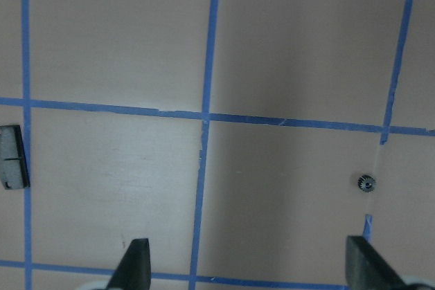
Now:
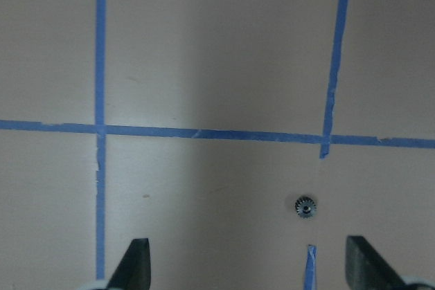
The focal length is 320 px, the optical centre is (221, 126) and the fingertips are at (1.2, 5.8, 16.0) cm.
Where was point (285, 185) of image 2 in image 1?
[350, 165]
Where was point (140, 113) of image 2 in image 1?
[239, 105]
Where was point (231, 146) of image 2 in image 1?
[310, 133]
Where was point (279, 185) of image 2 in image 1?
[346, 165]
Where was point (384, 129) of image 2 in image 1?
[432, 122]
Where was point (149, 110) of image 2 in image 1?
[246, 102]
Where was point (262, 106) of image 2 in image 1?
[337, 101]
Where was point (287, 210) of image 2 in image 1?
[351, 185]
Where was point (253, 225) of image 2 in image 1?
[324, 197]
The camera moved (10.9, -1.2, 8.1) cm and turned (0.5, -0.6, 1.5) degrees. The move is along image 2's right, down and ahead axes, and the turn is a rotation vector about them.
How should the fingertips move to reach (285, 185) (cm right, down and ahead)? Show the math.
In image 1: (350, 165)
Lens distortion: small
Corrected for the turn = (350, 165) rotated by (-0.5, 0.6, -1.5) degrees = (355, 165)
Disparity in x = 355 - 285 = 70 px
Pixels from centre = 355 - 221 = 134 px
Depth = (focal length · move right - pixels from centre · move ahead) / disparity = (320 · 10.9 - 134 · 8.1) / 70 = (3488 - 1085.4) / 70 = 2402.6 / 70 = 34.3 cm
Right of the camera ≈ 6.7 cm
Down from the camera ≈ 6.3 cm
Offset = (right, down, depth) - fingertips = (6.7, 6.3, 34.3) - (1.2, 5.8, 16.0) = (5.5, 0.5, 18.3) cm
Is that point where the fingertips would close? no
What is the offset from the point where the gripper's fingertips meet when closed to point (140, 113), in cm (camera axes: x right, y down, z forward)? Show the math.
In image 1: (239, 105)
Lens distortion: small
Corrected for the turn = (239, 105) rotated by (-0.5, 0.6, -1.5) degrees = (242, 107)
Disparity in x = 242 - 140 = 102 px
Pixels from centre = 242 - 221 = 21 px
Depth = (focal length · move right - pixels from centre · move ahead) / disparity = (320 · 10.9 - 21 · 8.1) / 102 = (3488 - 170.1) / 102 = 3317.9 / 102 = 32.5 cm
Right of the camera = (x - centre x) · depth / focal length = (140 - 221) · 32.5 / 320 = -8.2 cm
Down from the camera = (y - centre y) · depth / focal length = (113 - 126) · 32.5 / 320 = -1.3 cm
Offset = (right, down, depth) - fingertips = (-8.2, -1.3, 32.5) - (1.2, 5.8, 16.0) = (-9.4, -7.1, 16.5) cm
Is that point where the fingertips would close? no
